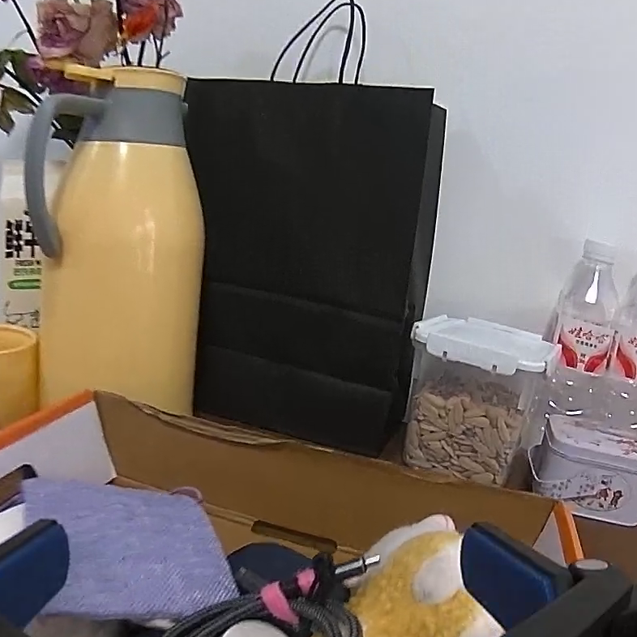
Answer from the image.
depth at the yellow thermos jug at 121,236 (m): 0.440
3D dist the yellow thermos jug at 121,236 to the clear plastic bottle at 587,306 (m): 0.422
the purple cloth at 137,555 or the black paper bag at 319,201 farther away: black paper bag
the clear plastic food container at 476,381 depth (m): 0.470
